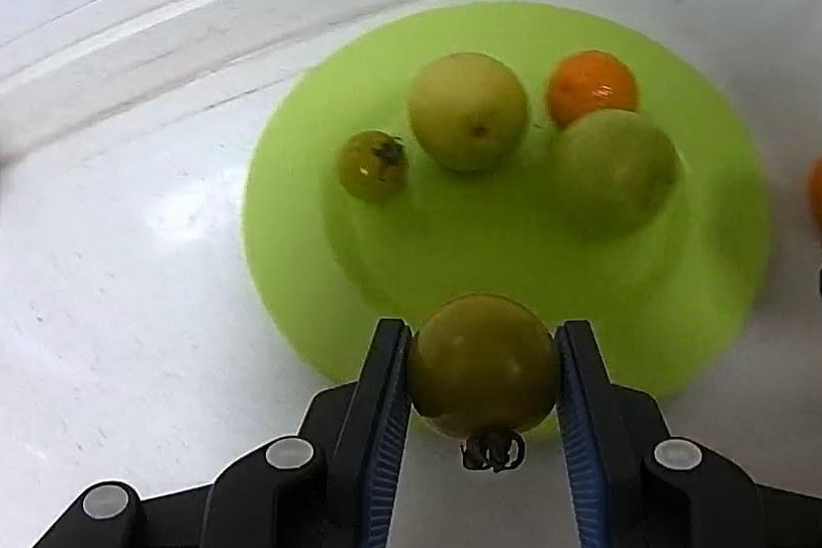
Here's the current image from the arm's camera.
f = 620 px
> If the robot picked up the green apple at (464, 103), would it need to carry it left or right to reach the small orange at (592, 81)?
Right
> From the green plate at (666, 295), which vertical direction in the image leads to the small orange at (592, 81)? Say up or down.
Up
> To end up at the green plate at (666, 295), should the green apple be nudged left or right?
Right
